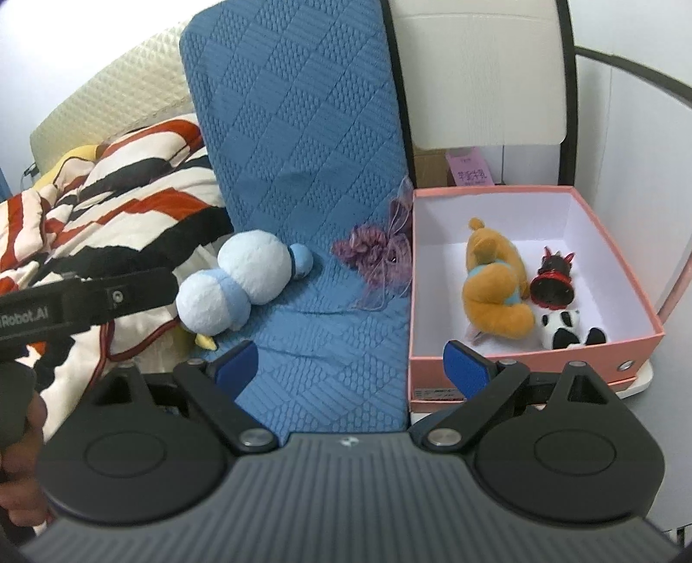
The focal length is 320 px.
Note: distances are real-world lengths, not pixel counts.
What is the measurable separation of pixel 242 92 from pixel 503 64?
0.420 m

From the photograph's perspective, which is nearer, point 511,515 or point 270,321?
point 511,515

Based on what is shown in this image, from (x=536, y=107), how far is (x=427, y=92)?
0.187 meters

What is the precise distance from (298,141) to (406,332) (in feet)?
1.123

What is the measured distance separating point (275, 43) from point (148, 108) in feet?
3.219

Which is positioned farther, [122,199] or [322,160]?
[122,199]

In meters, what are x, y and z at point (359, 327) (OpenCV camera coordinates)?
(0.009, 0.082, 0.482)

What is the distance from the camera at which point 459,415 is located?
0.210 ft

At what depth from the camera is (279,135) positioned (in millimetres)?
482

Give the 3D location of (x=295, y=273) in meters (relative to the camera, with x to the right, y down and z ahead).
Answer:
(-0.102, 0.001, 0.559)

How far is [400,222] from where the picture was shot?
0.503 metres

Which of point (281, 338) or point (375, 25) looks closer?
point (375, 25)

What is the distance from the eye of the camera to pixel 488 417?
0.063 meters

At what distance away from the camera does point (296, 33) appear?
370 millimetres

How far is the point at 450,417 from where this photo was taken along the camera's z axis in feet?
0.210

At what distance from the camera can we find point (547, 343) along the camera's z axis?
13.51 inches

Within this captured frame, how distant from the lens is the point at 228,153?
51.6 cm

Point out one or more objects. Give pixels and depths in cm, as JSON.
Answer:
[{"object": "pink box", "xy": [619, 260], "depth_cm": 32.2}, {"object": "orange bear plush", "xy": [493, 286], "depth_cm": 32.5}]
